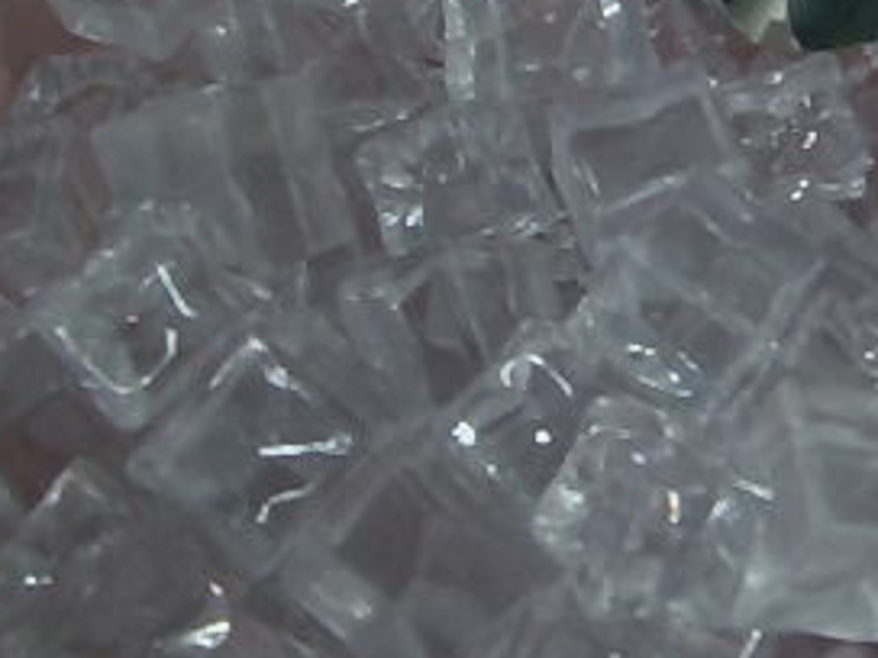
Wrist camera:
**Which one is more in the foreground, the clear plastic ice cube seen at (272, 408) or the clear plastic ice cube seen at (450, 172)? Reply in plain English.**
Going with the clear plastic ice cube seen at (272, 408).

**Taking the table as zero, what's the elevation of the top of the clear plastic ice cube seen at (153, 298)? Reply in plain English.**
It reaches 2.8 inches.

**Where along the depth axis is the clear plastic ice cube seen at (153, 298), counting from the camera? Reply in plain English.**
Estimated at 7.2 inches.

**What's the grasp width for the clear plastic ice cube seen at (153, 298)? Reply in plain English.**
My estimate is 0.9 inches.

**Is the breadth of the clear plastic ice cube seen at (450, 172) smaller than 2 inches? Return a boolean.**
true

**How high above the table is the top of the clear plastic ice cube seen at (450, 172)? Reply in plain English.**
It reaches 2.5 inches.

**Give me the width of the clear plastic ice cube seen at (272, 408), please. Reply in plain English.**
Around 0.9 inches across.

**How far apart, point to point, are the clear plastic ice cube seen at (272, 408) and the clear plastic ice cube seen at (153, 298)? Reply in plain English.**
The distance is about 0.8 inches.

